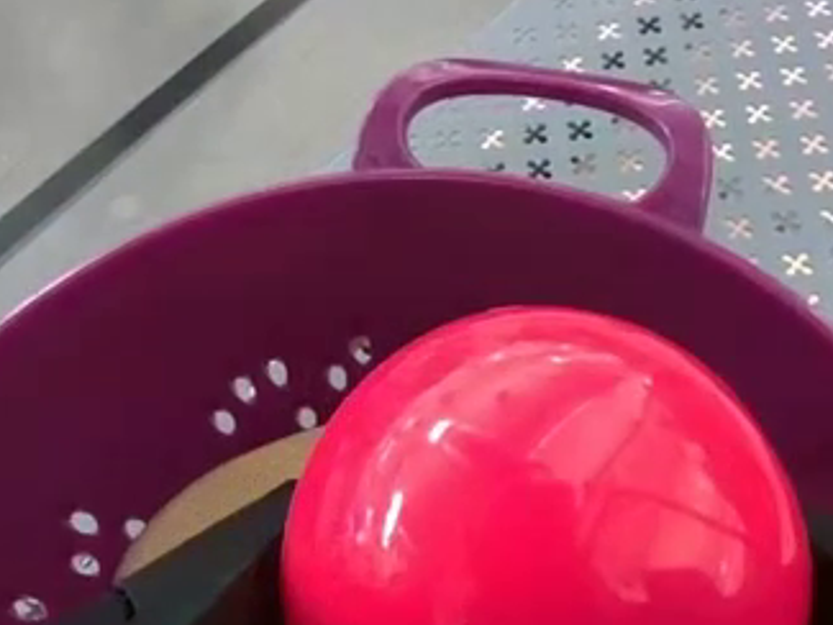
Suppose the purple two-handled colander is rotated so it points at the red ball. Does it then point right or left in the camera's view? Return JSON.
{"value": "right"}
Would pulling the purple two-handled colander toward the red ball mean dragging it to the right in the image? Return JSON.
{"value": "yes"}
First claim: the purple two-handled colander is closer to the camera than the red ball. Second claim: the red ball is closer to the camera than the purple two-handled colander. Which should be rejected, the second claim or the first claim? Return JSON.
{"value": "the first claim"}
With only the camera's flash lighting them and equally reflective surfaces, which should I tell someone will look brighter, the red ball or the purple two-handled colander? Return JSON.
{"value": "the red ball"}
